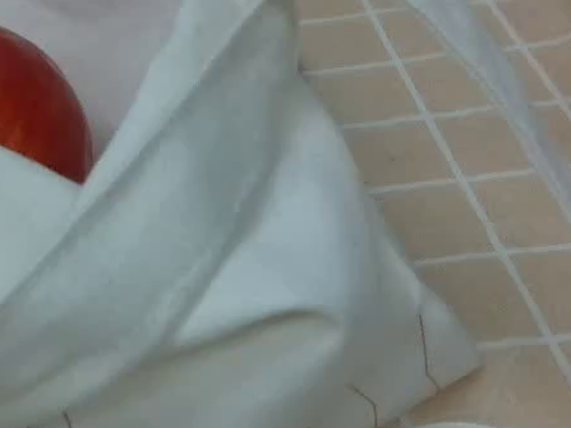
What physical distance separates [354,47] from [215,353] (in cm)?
26.2

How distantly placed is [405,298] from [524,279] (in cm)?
10.2

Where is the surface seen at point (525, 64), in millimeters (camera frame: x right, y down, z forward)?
(89, -56, 467)

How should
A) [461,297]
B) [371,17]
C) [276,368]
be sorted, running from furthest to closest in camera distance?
[371,17], [461,297], [276,368]

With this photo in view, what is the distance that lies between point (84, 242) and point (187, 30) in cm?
6.0

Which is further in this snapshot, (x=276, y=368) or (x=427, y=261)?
(x=427, y=261)

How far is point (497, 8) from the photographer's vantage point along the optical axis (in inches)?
19.83

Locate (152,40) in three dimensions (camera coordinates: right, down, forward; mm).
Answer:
(-41, -54, 361)

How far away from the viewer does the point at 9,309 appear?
197 millimetres

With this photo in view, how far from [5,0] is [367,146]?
0.136m

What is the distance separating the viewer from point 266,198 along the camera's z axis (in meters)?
0.235

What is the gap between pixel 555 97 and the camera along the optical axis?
45.1cm

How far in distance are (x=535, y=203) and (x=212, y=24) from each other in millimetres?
192

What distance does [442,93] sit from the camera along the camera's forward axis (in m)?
0.449

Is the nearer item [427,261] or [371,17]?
[427,261]

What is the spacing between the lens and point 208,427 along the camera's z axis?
24.4 cm

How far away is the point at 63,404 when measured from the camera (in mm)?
218

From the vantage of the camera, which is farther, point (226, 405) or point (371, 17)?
point (371, 17)

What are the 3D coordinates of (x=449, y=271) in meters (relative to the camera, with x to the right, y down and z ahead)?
(0.050, 0.018, 0.372)

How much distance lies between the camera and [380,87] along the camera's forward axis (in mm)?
451

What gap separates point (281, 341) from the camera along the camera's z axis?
0.228 m

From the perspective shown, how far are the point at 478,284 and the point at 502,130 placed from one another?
8.2cm

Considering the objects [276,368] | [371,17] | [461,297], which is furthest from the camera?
[371,17]
